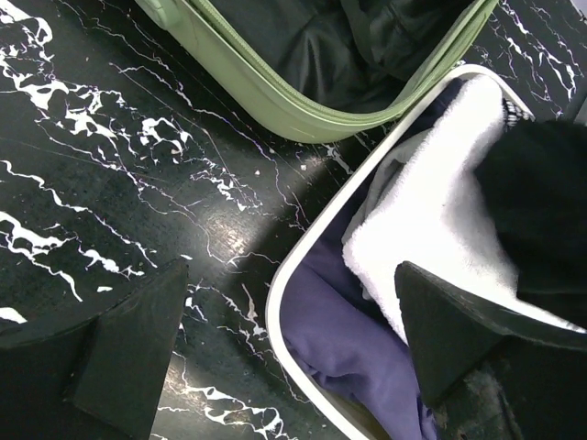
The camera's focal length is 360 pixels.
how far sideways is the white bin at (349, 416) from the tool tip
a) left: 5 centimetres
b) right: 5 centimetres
b

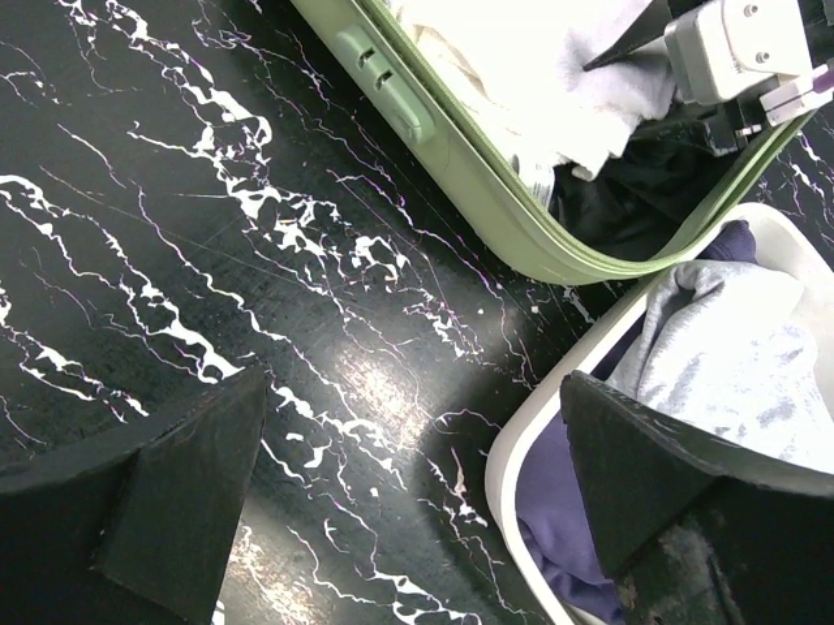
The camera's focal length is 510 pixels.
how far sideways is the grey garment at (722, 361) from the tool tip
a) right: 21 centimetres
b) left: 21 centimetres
a

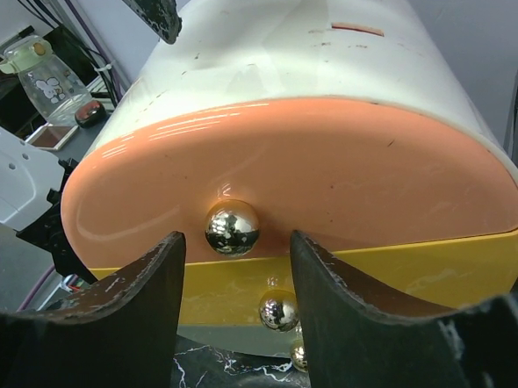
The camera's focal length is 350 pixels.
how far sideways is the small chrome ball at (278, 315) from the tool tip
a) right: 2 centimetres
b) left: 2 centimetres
a

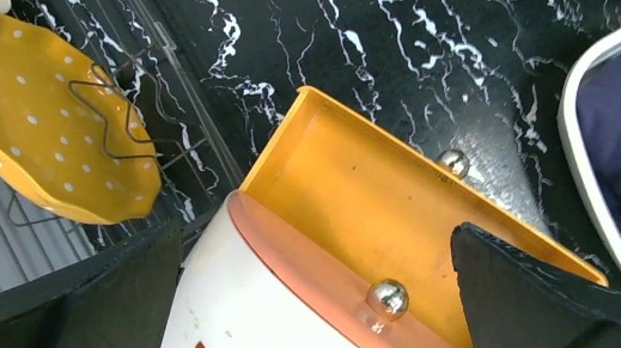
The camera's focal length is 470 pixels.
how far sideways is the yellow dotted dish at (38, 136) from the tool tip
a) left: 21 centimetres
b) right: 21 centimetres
a

